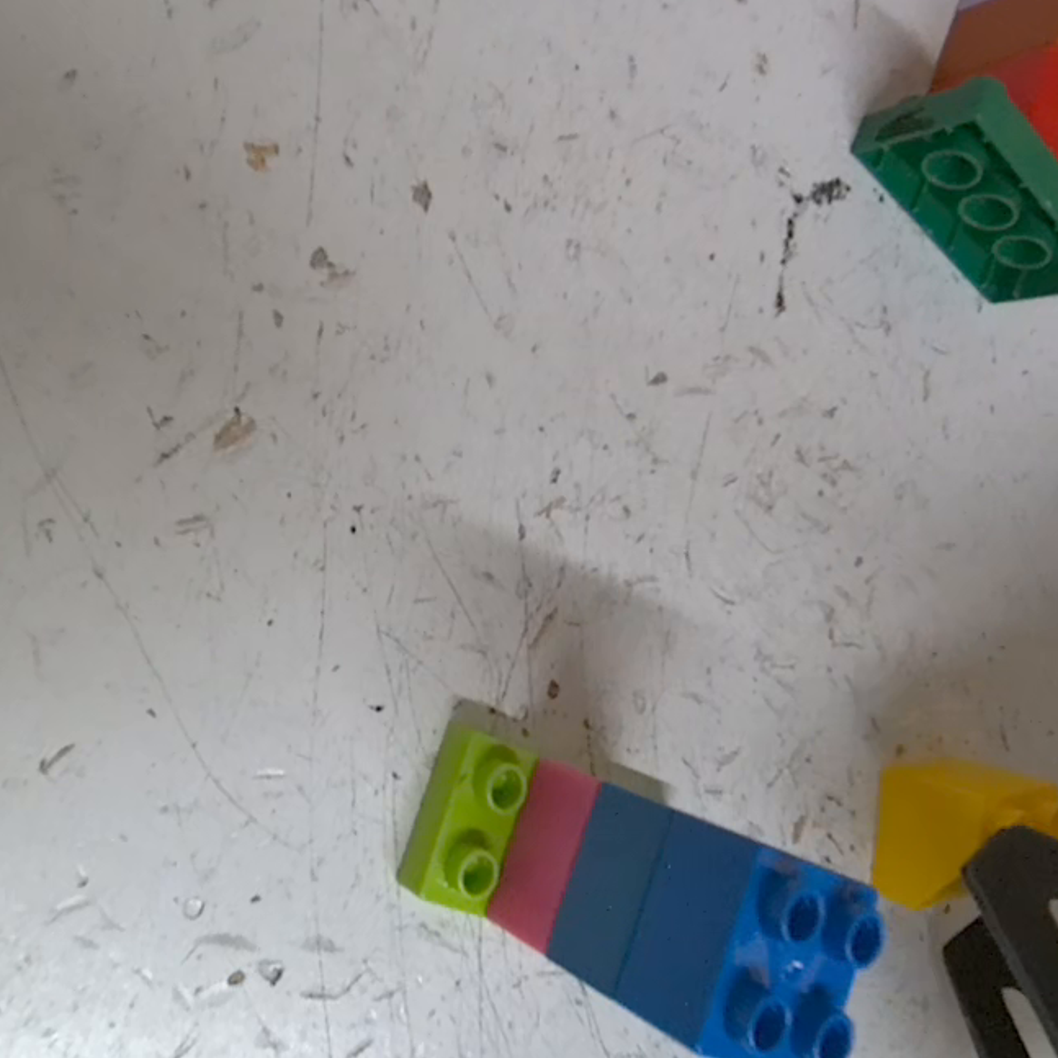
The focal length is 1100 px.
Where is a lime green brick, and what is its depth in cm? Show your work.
Position in the image: (479, 780)
Endpoints: (438, 902), (495, 740)
Apparent span = sqrt((495 - 438)^2 + (902 - 740)^2) = 172 px
Actual span ≈ 3.1 cm
Distance = focal length * actual span / apparent span = 1100 * 3.1 / 172 = 19.8 cm
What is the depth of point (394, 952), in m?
0.215
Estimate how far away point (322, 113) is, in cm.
18.9
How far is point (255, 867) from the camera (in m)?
0.198
